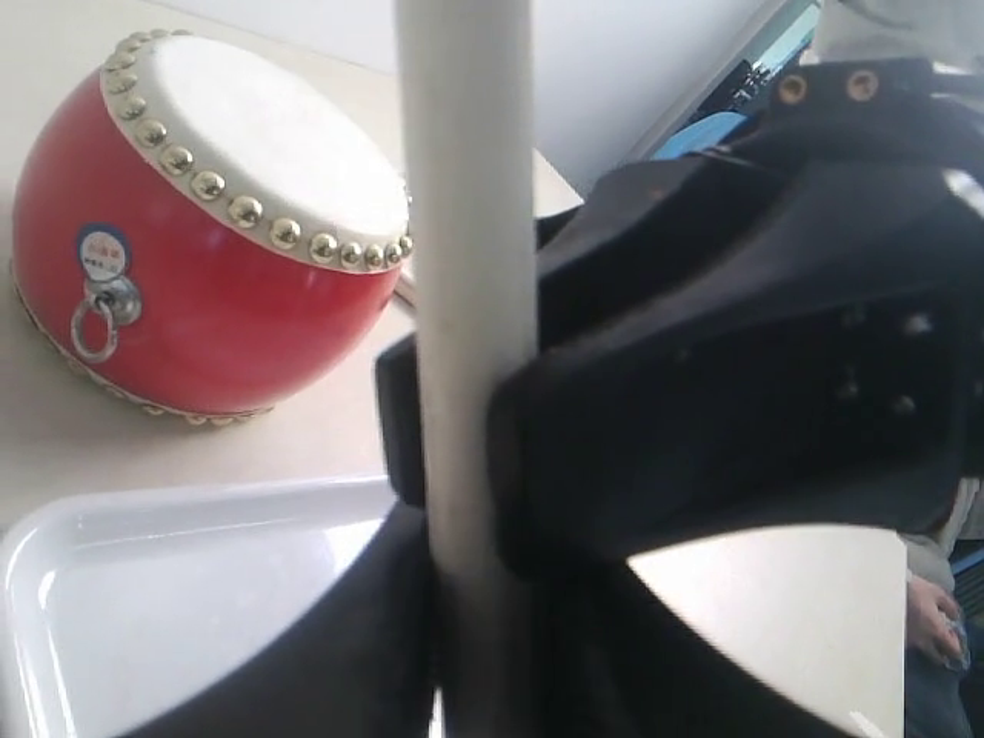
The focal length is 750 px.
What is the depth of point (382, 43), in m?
0.733
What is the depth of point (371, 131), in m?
0.646
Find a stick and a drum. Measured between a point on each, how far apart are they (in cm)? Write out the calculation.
Stick: at (469, 231), depth ≈ 7.3 cm
Drum: at (217, 294), depth ≈ 24.6 cm
Offset in the image plane ≈ 8.6 cm
Depth offset = 24.6 - 7.3 = 17.3 cm
Distance = √(offset in the image plane² + depth offset²) = √(8.6² + 17.3²) = 19.3 cm
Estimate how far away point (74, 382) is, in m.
0.277
